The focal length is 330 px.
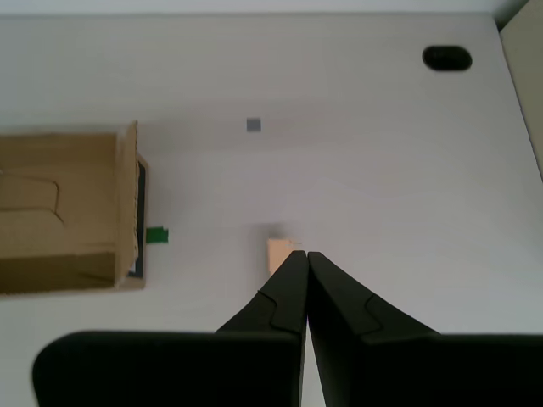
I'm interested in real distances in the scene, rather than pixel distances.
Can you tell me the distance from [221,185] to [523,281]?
0.510 m

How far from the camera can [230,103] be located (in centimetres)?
57.1

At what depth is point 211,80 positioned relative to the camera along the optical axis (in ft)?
1.904

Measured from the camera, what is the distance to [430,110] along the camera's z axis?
1.957 ft

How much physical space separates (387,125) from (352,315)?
57.2cm

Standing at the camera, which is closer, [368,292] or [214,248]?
[368,292]

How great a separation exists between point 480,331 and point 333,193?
308 mm

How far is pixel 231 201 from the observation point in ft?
1.738

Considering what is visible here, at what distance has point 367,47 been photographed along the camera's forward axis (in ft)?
2.051

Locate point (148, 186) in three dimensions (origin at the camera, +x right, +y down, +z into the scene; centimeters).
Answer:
(-20.8, -3.0, 52.7)

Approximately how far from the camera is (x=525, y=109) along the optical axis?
1.996ft

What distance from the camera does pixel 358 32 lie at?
24.91 inches

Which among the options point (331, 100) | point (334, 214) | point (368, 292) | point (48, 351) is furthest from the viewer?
point (331, 100)

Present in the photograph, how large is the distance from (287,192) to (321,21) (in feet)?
1.154

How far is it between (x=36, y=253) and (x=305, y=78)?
51.5 cm

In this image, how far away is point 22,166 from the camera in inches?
19.87

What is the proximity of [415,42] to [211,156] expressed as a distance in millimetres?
450

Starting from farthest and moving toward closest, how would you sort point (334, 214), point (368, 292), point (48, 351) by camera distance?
point (334, 214) → point (368, 292) → point (48, 351)

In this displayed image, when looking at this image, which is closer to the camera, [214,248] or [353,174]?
[214,248]

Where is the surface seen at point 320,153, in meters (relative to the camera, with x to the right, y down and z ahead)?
(0.070, -0.089, 0.561)

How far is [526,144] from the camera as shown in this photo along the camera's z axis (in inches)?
23.46

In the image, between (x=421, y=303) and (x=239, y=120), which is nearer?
(x=421, y=303)

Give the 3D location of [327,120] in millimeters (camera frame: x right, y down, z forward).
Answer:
(84, -148, 577)
